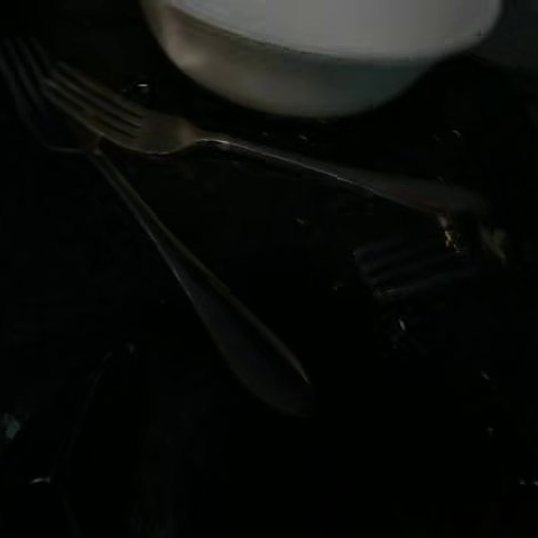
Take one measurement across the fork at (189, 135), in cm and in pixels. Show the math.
Physical span ≈ 16.4 cm
Endpoints: (45, 90), (440, 213)
Apparent span = √((440 - 45)² + (213 - 90)²) = 414 px
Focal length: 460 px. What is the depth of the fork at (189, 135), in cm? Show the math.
Distance = focal length × physical span / apparent span = 460 × 16.4 / 414 = 18.2 cm
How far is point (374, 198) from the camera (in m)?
0.178
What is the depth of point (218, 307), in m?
0.142
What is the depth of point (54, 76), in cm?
18.6
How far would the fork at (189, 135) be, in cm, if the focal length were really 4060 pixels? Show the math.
Distance = focal length × physical span / apparent span = 4060 × 16.4 / 414 = 160.8 cm
